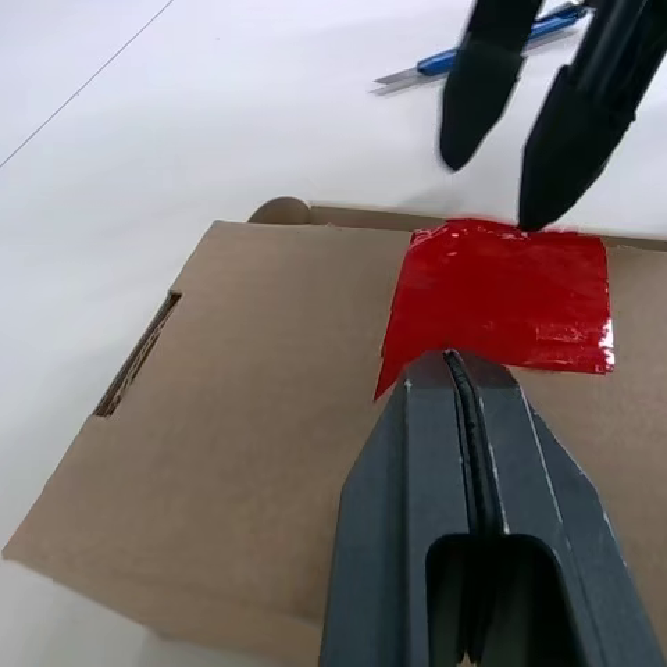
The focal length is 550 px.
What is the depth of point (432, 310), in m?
0.129
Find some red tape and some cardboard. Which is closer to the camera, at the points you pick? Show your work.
Red tape: pixel (499, 292), depth ≈ 13.1 cm
Cardboard: pixel (188, 507), depth ≈ 10.6 cm
Compare the depths: 10.6 < 13.1
Closer to the camera: cardboard
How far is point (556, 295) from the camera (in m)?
0.130
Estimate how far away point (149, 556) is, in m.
0.104
